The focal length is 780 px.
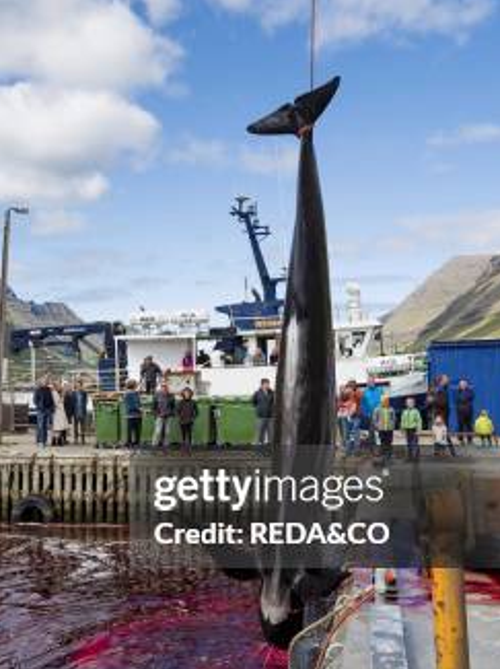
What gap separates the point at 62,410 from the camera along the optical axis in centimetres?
2650

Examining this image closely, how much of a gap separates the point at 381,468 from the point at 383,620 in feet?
38.5

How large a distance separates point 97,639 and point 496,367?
19.9 metres

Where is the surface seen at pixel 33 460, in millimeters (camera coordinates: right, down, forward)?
(-6282, 3647, 22320)

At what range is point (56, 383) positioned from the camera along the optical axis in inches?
1134

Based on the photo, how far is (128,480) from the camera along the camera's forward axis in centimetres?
2203

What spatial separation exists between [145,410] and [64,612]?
13057mm

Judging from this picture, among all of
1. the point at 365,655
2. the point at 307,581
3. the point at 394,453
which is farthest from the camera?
the point at 394,453

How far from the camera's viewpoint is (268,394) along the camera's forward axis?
2294 centimetres

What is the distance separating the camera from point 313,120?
8278 millimetres

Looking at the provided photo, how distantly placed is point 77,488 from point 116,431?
414cm

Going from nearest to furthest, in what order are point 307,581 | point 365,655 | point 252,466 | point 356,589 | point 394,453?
point 365,655
point 307,581
point 356,589
point 252,466
point 394,453

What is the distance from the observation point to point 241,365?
3050 cm

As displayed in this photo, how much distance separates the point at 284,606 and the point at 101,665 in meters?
4.51

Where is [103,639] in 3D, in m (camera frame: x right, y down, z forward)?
(-2.24, 4.62, 11.92)

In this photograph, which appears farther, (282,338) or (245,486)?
(245,486)

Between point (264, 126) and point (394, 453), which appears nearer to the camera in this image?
point (264, 126)

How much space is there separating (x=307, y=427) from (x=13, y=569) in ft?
38.2

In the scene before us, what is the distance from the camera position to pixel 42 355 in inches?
1942

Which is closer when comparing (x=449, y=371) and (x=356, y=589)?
(x=356, y=589)

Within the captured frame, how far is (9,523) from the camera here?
21475 mm

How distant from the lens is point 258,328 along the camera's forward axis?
31299mm

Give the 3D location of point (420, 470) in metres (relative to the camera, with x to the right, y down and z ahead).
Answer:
(0.71, 0.57, 3.42)
